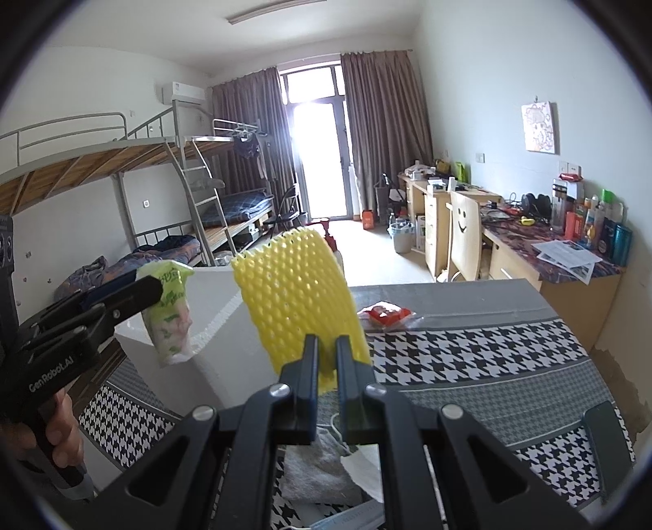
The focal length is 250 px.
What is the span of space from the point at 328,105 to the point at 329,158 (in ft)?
2.909

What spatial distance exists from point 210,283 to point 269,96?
154.27 inches

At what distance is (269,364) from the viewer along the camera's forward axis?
29.8 centimetres

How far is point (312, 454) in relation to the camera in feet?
0.735

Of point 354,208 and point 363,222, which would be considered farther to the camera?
point 354,208

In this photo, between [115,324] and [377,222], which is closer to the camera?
[115,324]

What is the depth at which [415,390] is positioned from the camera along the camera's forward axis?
301 millimetres

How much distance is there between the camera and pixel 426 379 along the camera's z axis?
12.40 inches

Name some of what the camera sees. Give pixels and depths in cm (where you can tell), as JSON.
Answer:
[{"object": "yellow foam net sleeve", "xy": [298, 297]}, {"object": "houndstooth tablecloth", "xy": [469, 359], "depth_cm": 32.7}]

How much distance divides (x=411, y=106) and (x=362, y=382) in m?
3.945

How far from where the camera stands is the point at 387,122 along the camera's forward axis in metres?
3.042

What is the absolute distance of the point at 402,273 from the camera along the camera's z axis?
2196 mm

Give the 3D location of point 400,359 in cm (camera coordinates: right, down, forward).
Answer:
(11.4, 12.6, 35.9)

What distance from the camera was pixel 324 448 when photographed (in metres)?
0.228

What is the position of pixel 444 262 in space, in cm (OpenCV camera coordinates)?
(92.5, -12.0, 179.9)

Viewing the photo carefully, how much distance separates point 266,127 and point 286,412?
405.5cm

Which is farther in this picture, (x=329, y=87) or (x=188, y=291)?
(x=329, y=87)

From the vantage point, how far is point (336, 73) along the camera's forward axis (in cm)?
289.1
